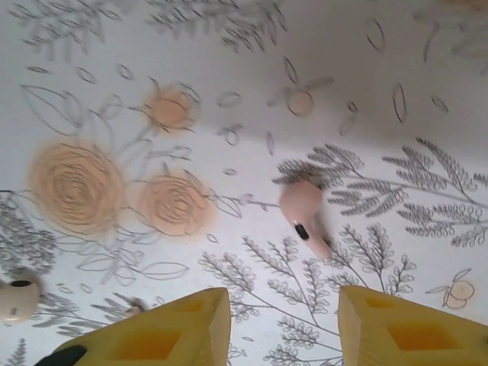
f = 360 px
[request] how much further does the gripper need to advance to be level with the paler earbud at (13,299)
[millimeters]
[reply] 46 mm.
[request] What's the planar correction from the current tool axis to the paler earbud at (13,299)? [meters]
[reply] Left by 0.115 m; down by 0.046 m.
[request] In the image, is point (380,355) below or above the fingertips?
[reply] Below.
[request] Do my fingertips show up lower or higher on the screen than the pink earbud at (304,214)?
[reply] Lower.
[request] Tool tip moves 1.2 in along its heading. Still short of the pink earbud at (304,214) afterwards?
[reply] Yes.
